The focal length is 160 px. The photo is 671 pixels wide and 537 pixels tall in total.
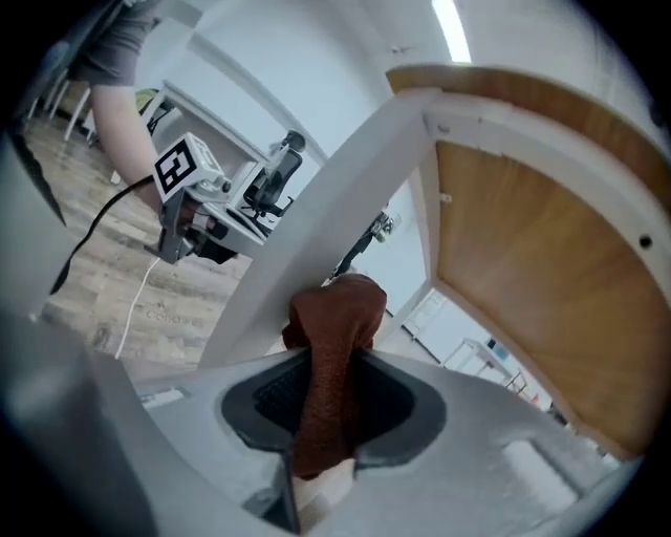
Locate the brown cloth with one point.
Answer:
(333, 352)

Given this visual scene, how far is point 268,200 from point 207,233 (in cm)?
157.1

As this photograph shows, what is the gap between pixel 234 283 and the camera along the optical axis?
2.697ft

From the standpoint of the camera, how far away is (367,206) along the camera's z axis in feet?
0.415

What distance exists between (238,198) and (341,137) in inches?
74.38

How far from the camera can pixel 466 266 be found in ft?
1.258

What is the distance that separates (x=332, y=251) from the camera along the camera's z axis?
0.133 m

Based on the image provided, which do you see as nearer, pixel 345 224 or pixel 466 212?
pixel 345 224

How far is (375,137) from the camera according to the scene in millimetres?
102

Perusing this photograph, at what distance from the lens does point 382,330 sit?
71.3 cm

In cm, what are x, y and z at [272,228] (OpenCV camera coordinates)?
(-102.8, -65.2, 233.2)

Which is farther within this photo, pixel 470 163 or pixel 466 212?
pixel 466 212

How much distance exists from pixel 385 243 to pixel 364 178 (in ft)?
14.417

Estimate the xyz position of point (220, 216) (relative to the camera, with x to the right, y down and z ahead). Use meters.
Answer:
(-0.137, -0.062, 0.155)

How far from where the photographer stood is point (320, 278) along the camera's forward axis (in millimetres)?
143

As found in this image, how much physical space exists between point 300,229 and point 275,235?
0.084 ft

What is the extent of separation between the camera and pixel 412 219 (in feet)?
14.342

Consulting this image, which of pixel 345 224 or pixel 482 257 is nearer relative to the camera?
pixel 345 224
